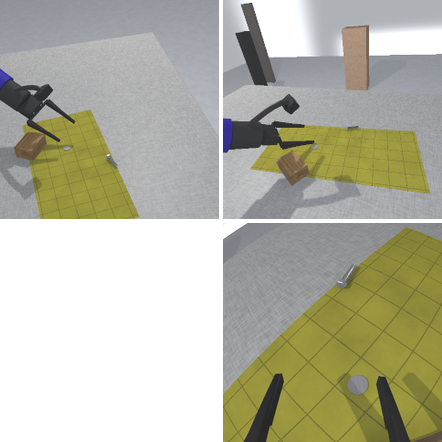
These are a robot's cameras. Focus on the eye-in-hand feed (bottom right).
What would it take, sideways and vertically, for the arm to point at the bolt located at (342, 281)?
right 1.4 cm, up 3.7 cm

Tell me the sideways distance I'd have to cover to line up with the coin located at (357, 385).
right 2.6 cm

Would moving the gripper 30 cm in its pointing direction leave it still before the bolt located at (342, 281)? Return a boolean.
false

Is it an upward or downward move in the gripper's image to point at the coin located at (357, 385)?
down

